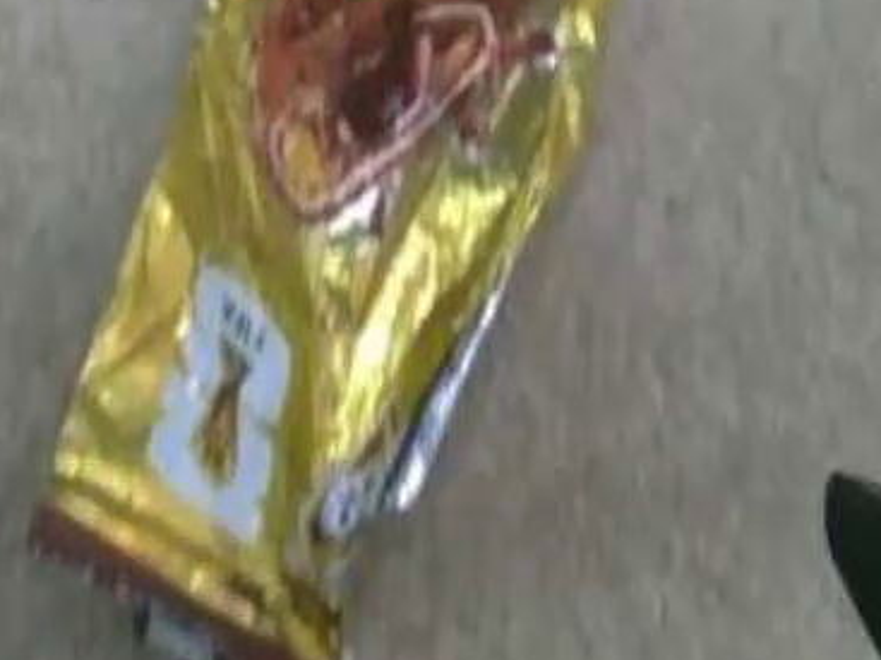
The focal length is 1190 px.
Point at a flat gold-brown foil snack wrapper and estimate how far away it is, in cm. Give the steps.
Location: (361, 135)
Endpoints: (192, 43), (573, 166)
Size in pixels = sqrt((573 - 192)^2 + (166 - 43)^2) = 400 px
Actual size: about 6.6 cm
Depth = focal length * actual size / size in pixels = 1190 * 6.6 / 400 = 19.6 cm
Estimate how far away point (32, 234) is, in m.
0.20
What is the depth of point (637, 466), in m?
0.20
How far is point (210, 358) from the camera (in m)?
0.18
